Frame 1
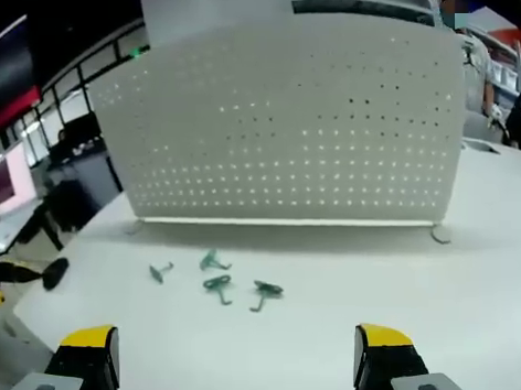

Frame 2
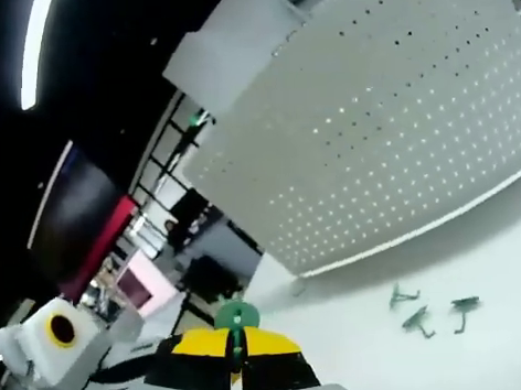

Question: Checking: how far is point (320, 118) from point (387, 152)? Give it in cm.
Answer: 11.1

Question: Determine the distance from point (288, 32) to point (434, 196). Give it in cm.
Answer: 264.4

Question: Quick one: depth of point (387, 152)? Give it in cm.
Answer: 30.5

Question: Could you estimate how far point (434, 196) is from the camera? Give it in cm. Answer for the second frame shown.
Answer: 30.6

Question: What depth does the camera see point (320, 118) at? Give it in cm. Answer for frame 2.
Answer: 31.6

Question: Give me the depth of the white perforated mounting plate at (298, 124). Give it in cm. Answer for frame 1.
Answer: 35.7

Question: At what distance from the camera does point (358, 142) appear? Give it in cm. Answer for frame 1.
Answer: 35.0

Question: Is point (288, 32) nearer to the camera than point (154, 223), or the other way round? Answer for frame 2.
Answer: point (288, 32)

